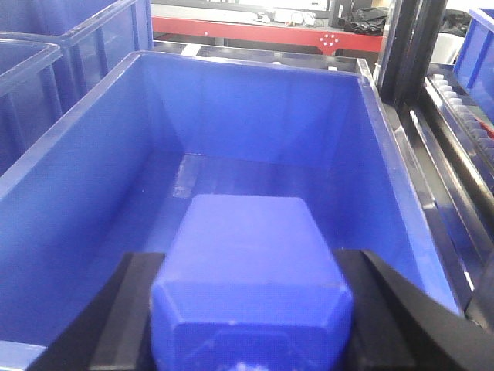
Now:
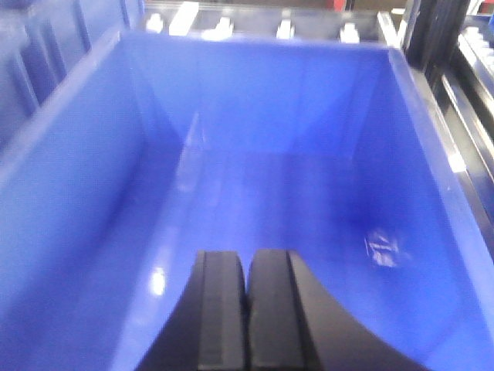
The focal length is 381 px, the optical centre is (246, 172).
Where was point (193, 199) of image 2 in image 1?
[191, 194]
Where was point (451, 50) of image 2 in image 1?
[419, 90]
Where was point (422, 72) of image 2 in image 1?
[394, 107]
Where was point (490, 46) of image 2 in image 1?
[453, 90]
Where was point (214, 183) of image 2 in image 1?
[210, 183]
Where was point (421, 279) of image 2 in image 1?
[375, 242]
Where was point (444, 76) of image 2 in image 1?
[413, 112]
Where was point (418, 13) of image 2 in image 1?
[389, 57]
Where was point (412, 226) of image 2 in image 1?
[370, 204]
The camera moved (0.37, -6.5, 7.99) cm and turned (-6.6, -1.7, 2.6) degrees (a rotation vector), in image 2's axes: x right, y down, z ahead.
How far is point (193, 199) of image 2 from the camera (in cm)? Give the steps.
In image 1: (191, 194)
Lens distortion: small
Corrected for the turn = (191, 194) rotated by (6.6, 1.7, -2.6) degrees = (203, 152)
Shift in y = 152 − 199 = -47 px
Pixels from centre = 152 − 172 = -20 px
Depth = (focal length × move down − pixels from centre × move ahead) / shift = (381 × (-6.5) − (-20) × 7.99) / (-47) = (-2476.5 − (-159.8)) / (-47) = -2316.7 / (-47) = 49.3 cm
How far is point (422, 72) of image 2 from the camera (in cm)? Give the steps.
In image 1: (394, 107)
Lens distortion: small
Corrected for the turn = (394, 107) rotated by (6.6, 1.7, -2.6) degrees = (407, 52)
Shift in y = 52 − 72 = -20 px
Pixels from centre = 52 − 172 = -120 px
Depth = (focal length × move down − pixels from centre × move ahead) / shift = (381 × (-6.5) − (-120) × 7.99) / (-20) = (-2476.5 − (-958.8)) / (-20) = -1517.7 / (-20) = 75.9 cm
